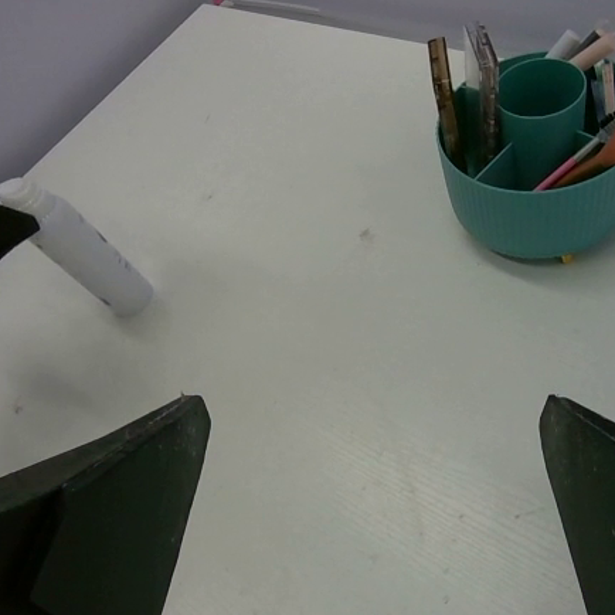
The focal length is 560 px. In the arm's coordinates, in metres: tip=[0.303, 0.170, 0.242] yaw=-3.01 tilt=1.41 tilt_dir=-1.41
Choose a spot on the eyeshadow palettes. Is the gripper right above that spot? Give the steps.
Eyeshadow palettes: at (491, 98)
Going straight down, the gripper lands at: (467, 560)
Error right in the image ≈ 0.053 m
Error up in the image ≈ 0.262 m
Image right, in the arm's axes = (cos(yaw), sin(yaw)) = (cos(-3.01), sin(-3.01)) = (-0.991, -0.131)
Image up, in the arm's axes = (-sin(yaw), cos(yaw)) = (0.131, -0.991)
Move = error right × image right + error up × image up = 0.053 × (-0.991, -0.131) + 0.262 × (0.131, -0.991) = (-0.018, -0.267) m
New position = tip + move = (0.303, 0.170) + (-0.018, -0.267) = (0.285, -0.097) m
Distance to move = √((-0.018)² + (-0.267)²) = 0.268 m
Lined up (within 0.02 m)? 0.268 ≥ 0.02, so no
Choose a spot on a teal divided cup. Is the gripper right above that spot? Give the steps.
Teal divided cup: at (546, 204)
Going straight down, the gripper lands at: (467, 560)
Error right in the image ≈ 0.080 m
Error up in the image ≈ 0.206 m
Image right, in the arm's axes = (cos(yaw), sin(yaw)) = (cos(-3.01), sin(-3.01)) = (-0.991, -0.131)
Image up, in the arm's axes = (-sin(yaw), cos(yaw)) = (0.131, -0.991)
Move = error right × image right + error up × image up = 0.080 × (-0.991, -0.131) + 0.206 × (0.131, -0.991) = (-0.052, -0.215) m
New position = tip + move = (0.303, 0.170) + (-0.052, -0.215) = (0.251, -0.045) m
Distance to move = √((-0.052)² + (-0.215)²) = 0.221 m
Lined up (within 0.02 m)? 0.221 ≥ 0.02, so no
